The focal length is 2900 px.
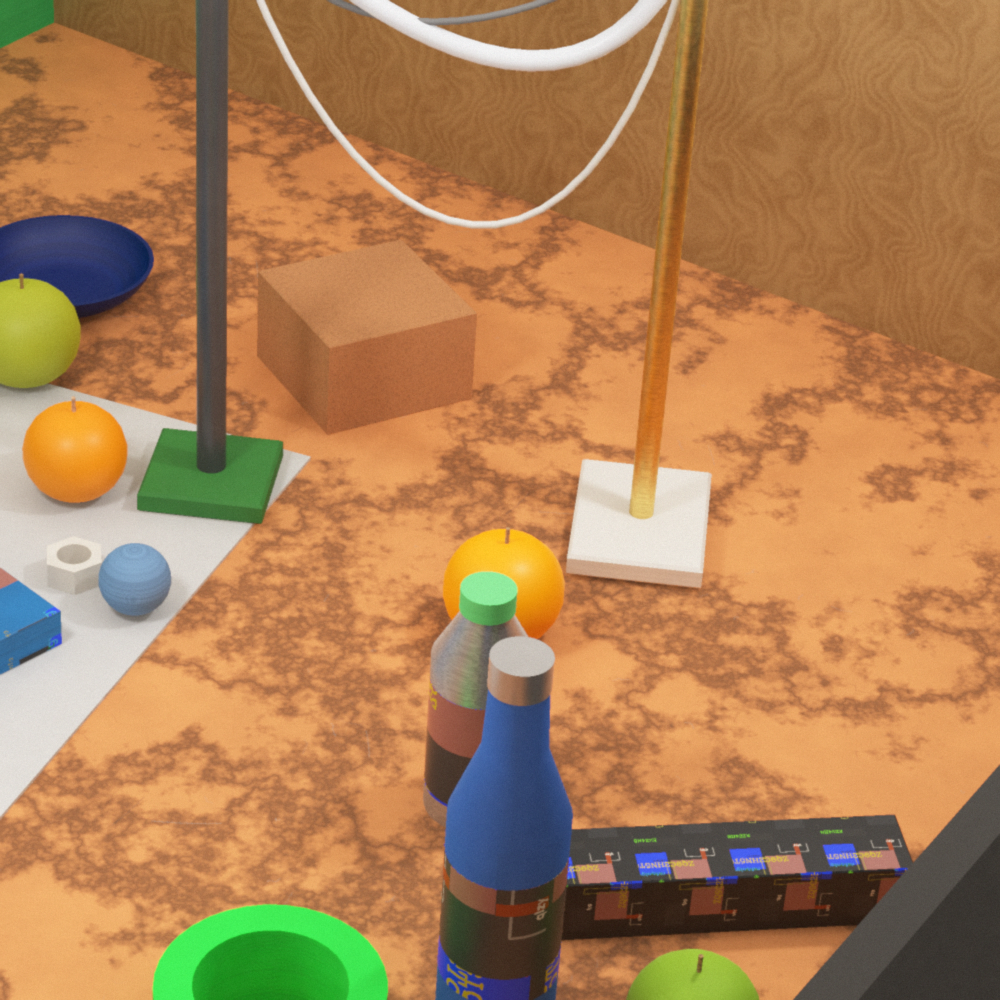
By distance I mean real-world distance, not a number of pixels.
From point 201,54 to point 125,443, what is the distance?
0.269m

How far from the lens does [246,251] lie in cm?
207.8

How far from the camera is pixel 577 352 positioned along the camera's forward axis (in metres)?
1.990

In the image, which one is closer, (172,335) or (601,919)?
(601,919)

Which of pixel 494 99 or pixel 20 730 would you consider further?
pixel 494 99

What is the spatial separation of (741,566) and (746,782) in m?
0.208

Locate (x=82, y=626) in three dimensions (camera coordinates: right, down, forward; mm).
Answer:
(-245, 74, 1699)

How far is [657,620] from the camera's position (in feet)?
5.710

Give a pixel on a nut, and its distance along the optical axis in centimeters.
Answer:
[73,565], 171.9 centimeters

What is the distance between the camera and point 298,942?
1432 mm

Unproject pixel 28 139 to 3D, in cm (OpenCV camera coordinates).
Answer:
(-35.8, -27.4, 220.0)

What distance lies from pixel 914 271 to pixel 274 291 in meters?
0.443

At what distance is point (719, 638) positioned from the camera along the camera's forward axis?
172.9cm

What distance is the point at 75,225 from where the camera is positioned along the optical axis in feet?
6.718

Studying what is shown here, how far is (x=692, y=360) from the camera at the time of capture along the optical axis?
1.990m

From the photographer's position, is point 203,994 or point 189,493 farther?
point 189,493

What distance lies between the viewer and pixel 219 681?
65.64 inches

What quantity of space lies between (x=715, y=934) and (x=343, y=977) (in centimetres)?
21.4
